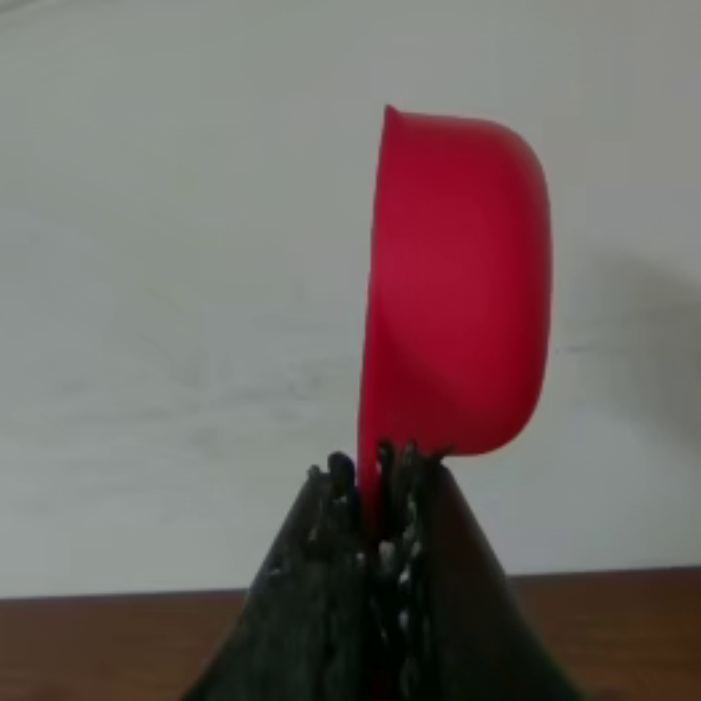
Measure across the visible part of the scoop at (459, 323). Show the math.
Physical size ~ 2.2 cm
Opposite edges: (369, 317), (545, 329)
Size in pixels = sqrt((545 - 369)**2 + (329 - 317)**2) = 176 px
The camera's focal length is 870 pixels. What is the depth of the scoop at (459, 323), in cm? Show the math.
Distance = focal length * physical size / size in pixels = 870 * 2.2 / 176 = 10.9 cm
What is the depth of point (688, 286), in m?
0.35
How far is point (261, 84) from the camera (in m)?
0.35
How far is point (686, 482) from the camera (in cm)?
40.5
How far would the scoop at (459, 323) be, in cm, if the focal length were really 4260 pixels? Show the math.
Distance = focal length * physical size / size in pixels = 4260 * 2.2 / 176 = 53.2 cm
